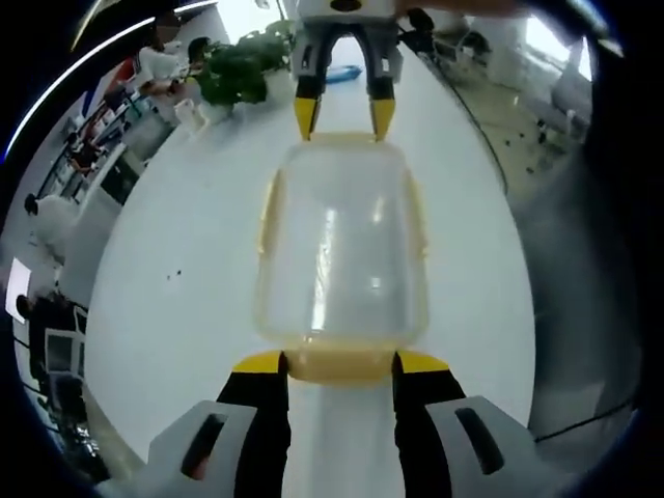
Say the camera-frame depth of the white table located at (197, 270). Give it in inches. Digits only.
13.0

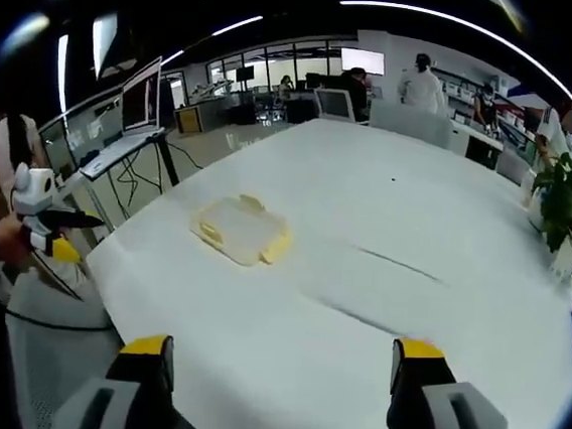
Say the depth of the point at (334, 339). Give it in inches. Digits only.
7.8

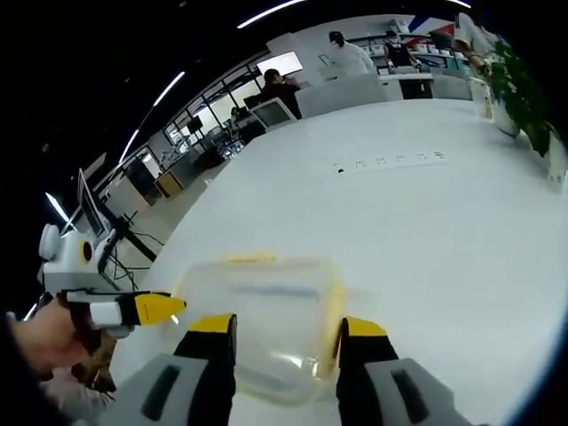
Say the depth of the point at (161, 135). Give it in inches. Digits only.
180.2

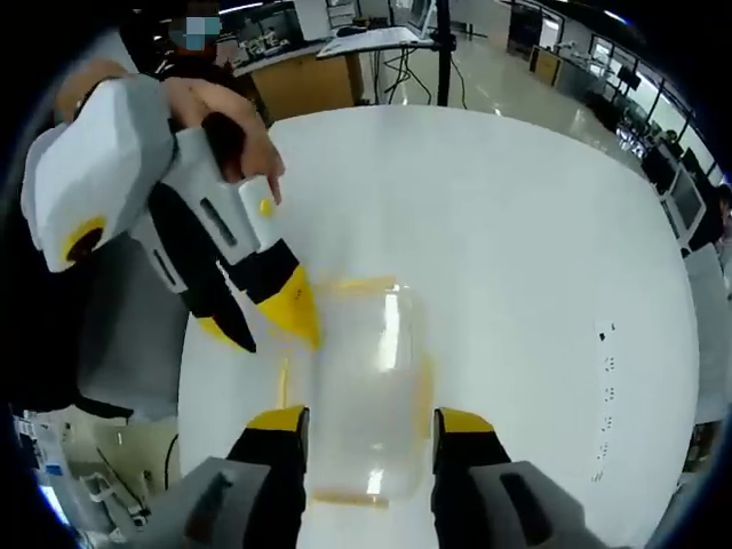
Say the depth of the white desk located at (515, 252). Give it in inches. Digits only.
10.4

